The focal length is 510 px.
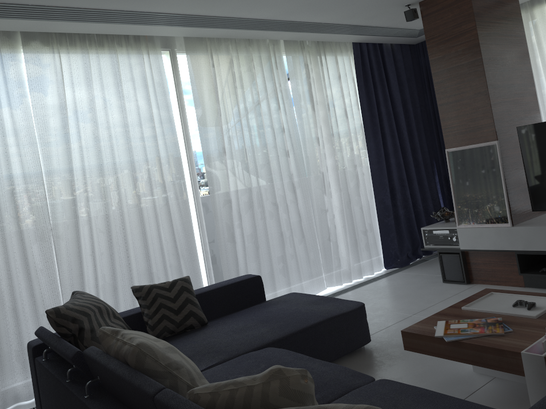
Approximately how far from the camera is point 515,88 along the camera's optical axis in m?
4.29

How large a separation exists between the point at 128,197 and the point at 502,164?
302cm

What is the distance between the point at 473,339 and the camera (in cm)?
236

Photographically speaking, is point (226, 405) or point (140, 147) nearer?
point (226, 405)

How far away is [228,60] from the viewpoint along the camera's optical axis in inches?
179

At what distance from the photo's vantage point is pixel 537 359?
206 centimetres

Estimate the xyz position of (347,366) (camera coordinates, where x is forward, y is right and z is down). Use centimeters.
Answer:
(320, 46, 99)

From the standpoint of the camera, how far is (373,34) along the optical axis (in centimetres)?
527

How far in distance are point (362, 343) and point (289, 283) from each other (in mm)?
1512

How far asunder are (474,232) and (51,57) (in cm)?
370

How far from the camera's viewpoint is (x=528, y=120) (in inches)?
172

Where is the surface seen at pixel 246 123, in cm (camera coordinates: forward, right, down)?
(467, -25, -76)

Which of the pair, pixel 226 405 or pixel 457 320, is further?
pixel 457 320

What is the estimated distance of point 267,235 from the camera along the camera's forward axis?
15.5ft

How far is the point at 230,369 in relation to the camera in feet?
8.53

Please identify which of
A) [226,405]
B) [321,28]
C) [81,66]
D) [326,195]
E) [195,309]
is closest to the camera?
[226,405]

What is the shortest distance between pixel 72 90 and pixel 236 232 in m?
1.81

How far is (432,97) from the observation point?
6.11m

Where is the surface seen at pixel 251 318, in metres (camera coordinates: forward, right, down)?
(3.40, -0.14, 0.74)

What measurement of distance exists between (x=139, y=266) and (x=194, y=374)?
2.14 metres

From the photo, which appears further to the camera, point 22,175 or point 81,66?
point 81,66

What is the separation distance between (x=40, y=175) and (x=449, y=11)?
3527mm

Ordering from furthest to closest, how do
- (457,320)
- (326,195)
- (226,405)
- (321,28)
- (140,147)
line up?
(326,195) > (321,28) > (140,147) > (457,320) > (226,405)
